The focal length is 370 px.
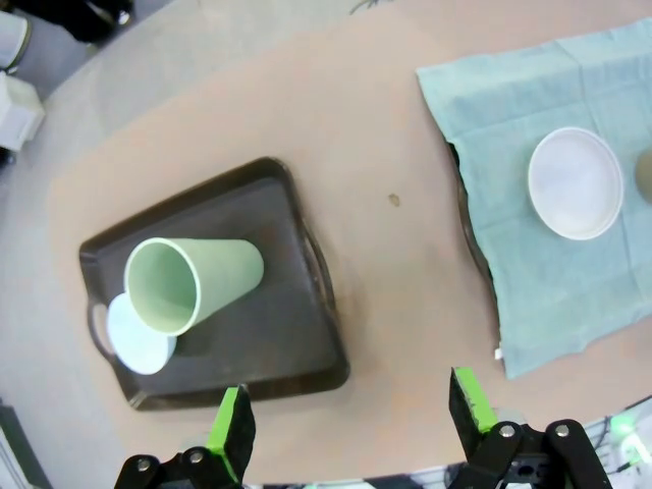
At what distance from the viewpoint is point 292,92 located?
0.410 metres

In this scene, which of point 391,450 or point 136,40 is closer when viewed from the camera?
point 391,450

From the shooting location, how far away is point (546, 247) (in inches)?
15.06

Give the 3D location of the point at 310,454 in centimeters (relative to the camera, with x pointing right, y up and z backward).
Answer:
(-1.3, -28.1, -46.1)

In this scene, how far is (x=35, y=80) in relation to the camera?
1364 mm

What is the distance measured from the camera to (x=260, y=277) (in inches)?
16.65

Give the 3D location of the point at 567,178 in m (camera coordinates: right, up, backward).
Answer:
(0.285, 0.085, -0.352)

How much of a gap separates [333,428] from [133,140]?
46.8 cm

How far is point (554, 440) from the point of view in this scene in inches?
2.96

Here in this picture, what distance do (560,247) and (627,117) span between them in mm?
215

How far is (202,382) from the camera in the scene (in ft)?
1.501

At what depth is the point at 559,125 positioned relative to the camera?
14.38 inches

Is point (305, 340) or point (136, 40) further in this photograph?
point (136, 40)

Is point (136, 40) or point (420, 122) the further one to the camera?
point (136, 40)

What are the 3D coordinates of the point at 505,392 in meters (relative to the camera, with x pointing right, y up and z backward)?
(0.243, -0.183, -0.417)

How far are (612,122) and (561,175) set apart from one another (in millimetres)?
133

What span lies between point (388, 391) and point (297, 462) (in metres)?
0.170

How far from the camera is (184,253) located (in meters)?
0.281

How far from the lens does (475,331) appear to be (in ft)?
1.359

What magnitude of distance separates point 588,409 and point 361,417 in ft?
1.107

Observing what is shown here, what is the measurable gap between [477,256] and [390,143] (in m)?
0.162
